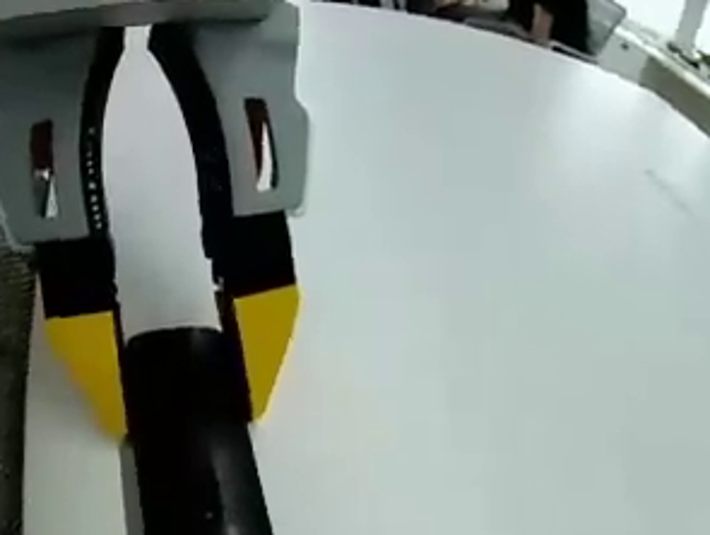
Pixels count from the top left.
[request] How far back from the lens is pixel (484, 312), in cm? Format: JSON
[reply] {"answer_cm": 24.3}
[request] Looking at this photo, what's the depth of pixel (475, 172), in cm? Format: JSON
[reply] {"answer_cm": 35.5}
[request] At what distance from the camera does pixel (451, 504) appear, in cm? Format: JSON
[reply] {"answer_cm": 16.4}
